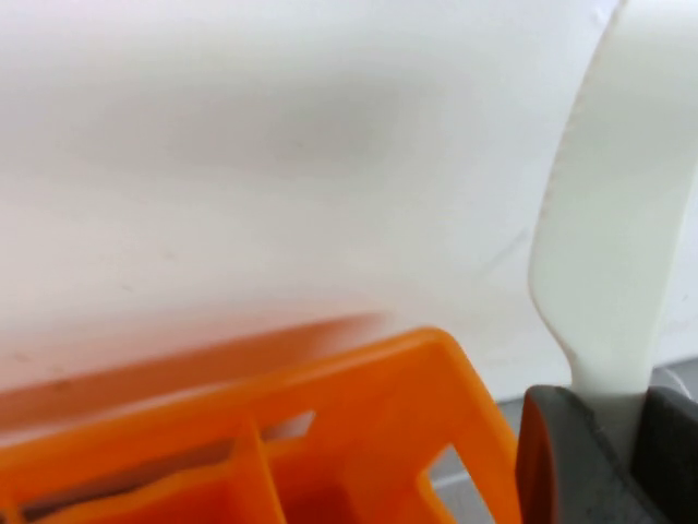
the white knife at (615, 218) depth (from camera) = 4.7 inches
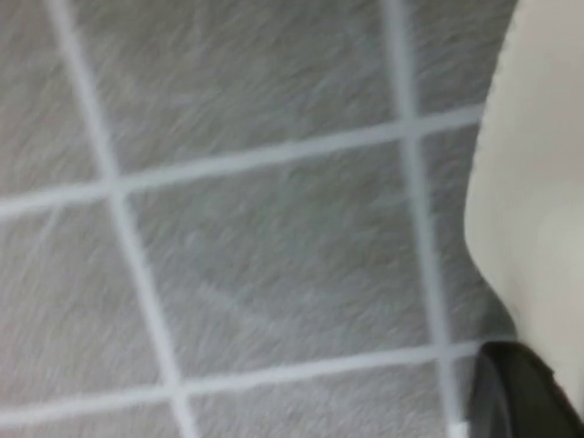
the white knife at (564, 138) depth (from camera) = 4.5 inches
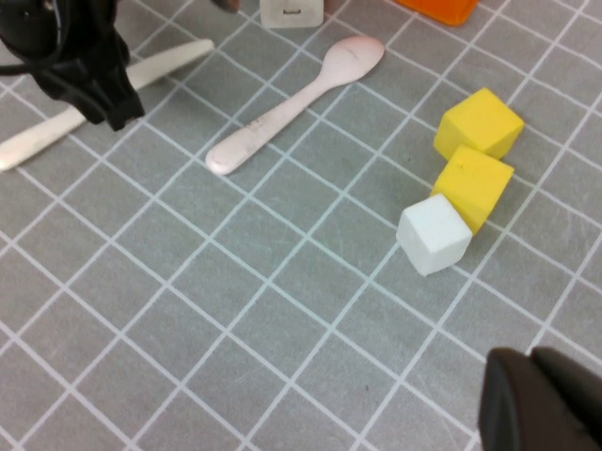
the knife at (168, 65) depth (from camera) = 16.6 inches
